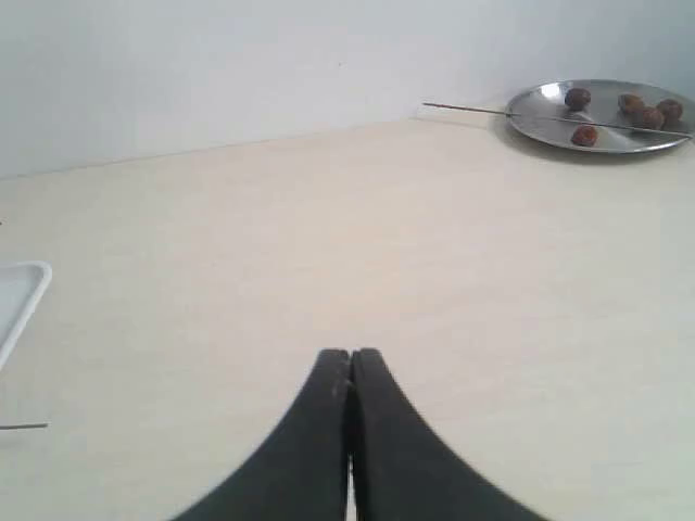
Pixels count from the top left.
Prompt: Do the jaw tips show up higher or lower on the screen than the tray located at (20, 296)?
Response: lower

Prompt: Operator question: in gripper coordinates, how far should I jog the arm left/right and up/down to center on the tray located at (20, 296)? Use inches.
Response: left: 9.9 in / down: 4.5 in

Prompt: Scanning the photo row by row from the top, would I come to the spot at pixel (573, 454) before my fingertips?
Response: no

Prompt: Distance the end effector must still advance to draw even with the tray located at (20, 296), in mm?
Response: around 280 mm

